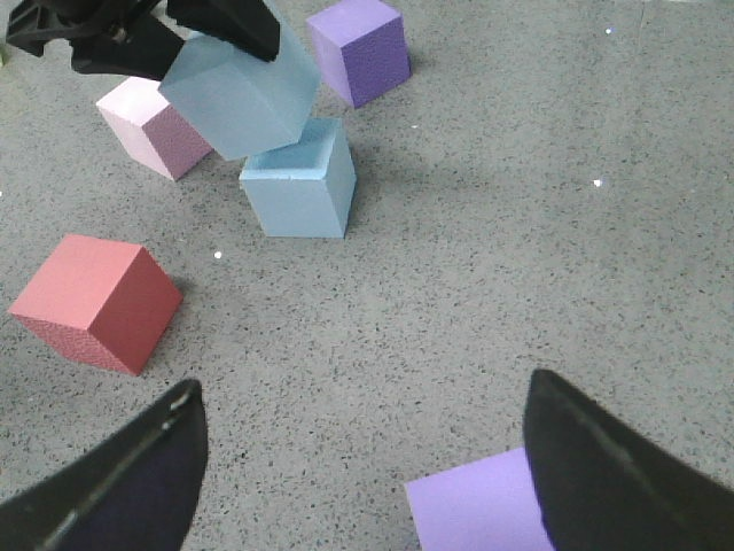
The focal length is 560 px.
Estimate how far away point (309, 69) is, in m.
0.357
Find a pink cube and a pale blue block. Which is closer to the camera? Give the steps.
Pink cube: at (100, 301), depth ~ 33.0 cm
Pale blue block: at (299, 186), depth ~ 36.6 cm
Compare the depths: 33.0 < 36.6
Answer: pink cube
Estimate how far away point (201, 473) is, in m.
0.110
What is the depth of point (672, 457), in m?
0.081
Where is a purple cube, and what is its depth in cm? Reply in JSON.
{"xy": [358, 35], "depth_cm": 45.1}
